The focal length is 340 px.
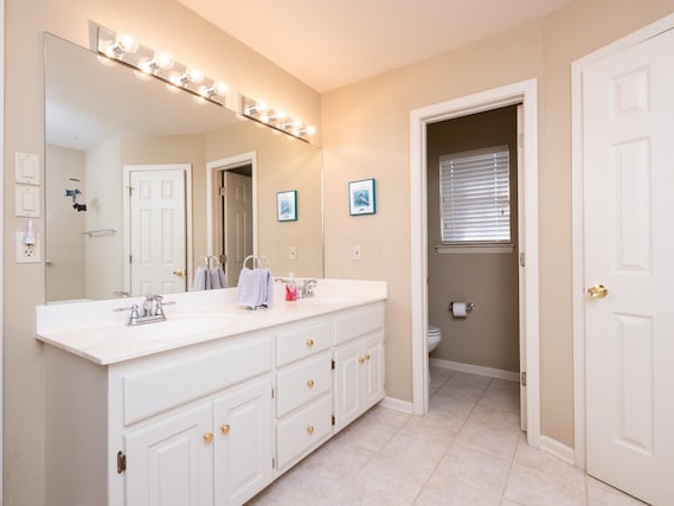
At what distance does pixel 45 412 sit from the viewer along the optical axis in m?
1.32

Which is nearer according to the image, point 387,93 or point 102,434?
point 102,434

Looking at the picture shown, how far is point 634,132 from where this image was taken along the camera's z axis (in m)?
1.46

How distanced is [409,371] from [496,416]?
2.11 feet

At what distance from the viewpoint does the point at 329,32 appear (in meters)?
2.01

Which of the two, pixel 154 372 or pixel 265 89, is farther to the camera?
pixel 265 89

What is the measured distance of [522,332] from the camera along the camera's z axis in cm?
197

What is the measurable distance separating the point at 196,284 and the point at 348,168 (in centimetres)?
137

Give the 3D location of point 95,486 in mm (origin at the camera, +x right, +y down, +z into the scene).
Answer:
(-743, 719, 1071)

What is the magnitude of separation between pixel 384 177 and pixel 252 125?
0.94 metres

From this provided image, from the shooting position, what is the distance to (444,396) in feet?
8.47

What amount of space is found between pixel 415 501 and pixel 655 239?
5.03ft

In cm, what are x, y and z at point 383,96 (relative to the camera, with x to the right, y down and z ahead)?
(34, -113, 244)

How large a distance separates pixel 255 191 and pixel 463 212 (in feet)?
6.21

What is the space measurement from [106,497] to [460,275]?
2.82 m

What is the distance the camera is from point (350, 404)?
2026 mm

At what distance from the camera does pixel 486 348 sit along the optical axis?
2.98 m

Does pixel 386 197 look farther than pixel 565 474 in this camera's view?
Yes

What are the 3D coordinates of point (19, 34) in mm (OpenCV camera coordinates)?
(-1163, -800, 1284)

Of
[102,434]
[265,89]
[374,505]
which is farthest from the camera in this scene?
[265,89]

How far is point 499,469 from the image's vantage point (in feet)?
5.53

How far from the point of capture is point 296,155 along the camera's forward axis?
8.35 feet

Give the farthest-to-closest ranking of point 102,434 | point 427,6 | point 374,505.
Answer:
point 427,6 > point 374,505 > point 102,434
